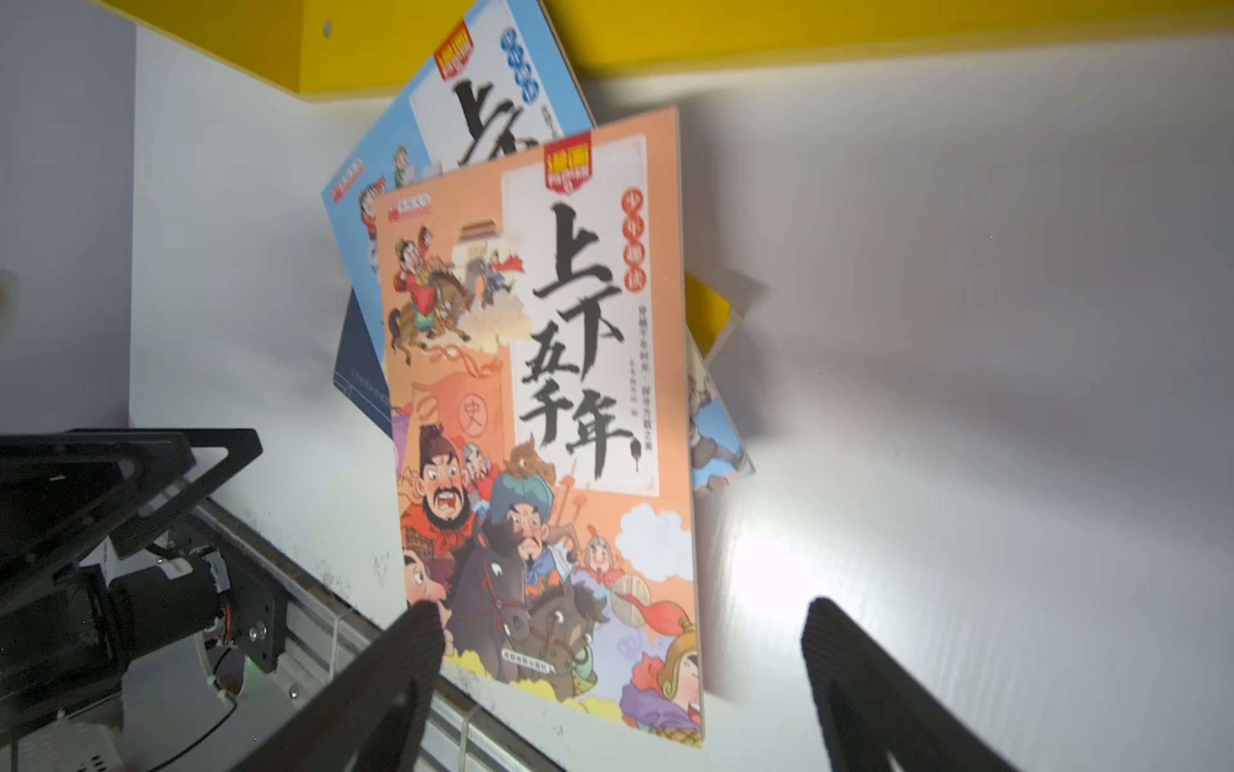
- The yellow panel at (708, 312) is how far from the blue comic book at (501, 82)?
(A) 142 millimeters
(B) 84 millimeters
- A
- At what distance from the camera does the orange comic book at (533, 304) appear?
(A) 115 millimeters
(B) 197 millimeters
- B
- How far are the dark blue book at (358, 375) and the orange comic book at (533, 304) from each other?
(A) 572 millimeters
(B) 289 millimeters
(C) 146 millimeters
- C
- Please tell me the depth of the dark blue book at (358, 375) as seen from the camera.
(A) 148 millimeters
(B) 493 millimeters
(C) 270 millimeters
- C
